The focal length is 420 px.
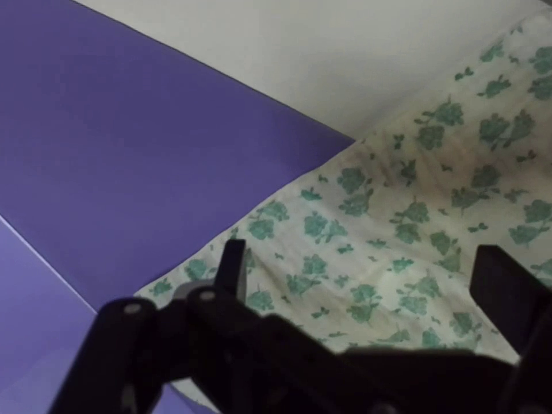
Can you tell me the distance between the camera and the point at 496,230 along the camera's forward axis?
227mm

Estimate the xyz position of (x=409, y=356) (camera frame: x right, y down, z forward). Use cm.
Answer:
(3.0, 3.4, 9.5)

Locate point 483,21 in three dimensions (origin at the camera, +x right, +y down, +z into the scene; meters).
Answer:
(0.098, -0.087, 0.198)

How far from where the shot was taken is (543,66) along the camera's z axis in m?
0.197

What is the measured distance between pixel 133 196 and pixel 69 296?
85mm

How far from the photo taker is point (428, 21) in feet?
0.655

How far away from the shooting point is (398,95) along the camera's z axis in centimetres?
21.2

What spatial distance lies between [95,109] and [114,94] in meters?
0.014

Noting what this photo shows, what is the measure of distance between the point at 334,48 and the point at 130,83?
106 mm

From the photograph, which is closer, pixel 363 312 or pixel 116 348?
pixel 116 348

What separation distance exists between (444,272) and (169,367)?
172 mm

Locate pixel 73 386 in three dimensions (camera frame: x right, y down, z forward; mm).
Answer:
(-39, 35, 83)

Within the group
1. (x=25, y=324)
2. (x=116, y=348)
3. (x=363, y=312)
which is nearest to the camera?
(x=116, y=348)

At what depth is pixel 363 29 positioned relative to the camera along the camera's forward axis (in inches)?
7.99

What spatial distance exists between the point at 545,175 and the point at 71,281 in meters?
0.279

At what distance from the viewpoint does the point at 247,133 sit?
0.224 m

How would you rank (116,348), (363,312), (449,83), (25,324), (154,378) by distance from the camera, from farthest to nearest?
(25,324), (363,312), (449,83), (154,378), (116,348)

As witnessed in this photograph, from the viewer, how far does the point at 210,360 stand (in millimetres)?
117

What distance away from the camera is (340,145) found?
223 millimetres

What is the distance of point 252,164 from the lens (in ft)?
0.755

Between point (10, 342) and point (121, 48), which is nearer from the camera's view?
point (121, 48)

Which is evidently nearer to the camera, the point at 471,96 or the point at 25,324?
the point at 471,96

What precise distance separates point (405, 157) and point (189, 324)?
5.91 inches
